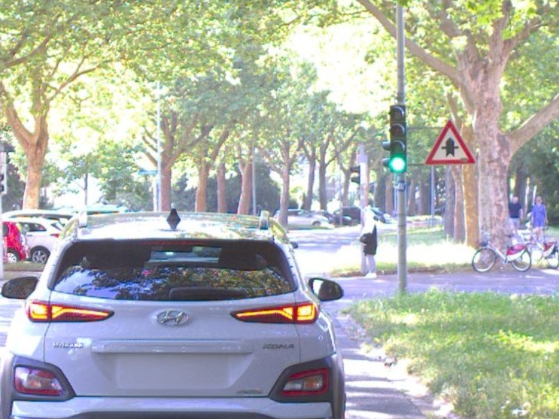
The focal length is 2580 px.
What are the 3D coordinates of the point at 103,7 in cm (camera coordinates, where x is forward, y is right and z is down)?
(7018, -479, -547)

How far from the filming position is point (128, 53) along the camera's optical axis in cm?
7940

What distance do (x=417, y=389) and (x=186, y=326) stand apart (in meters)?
10.5

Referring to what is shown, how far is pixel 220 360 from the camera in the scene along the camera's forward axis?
1277 cm

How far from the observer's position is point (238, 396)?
1276 cm

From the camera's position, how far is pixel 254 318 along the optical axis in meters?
12.8

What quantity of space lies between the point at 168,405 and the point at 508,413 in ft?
20.1

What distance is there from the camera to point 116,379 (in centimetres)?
1278

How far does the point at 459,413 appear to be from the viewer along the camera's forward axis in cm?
1947

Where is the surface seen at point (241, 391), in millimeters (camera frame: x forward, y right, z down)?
(12744, -187, 896)

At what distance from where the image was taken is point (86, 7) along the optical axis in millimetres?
73108

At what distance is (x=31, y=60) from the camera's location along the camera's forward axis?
74601 mm

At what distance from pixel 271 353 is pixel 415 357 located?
555 inches

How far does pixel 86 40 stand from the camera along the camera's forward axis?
7818cm

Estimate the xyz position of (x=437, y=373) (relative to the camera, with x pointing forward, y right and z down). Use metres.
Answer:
(23.79, 1.45, 1.50)
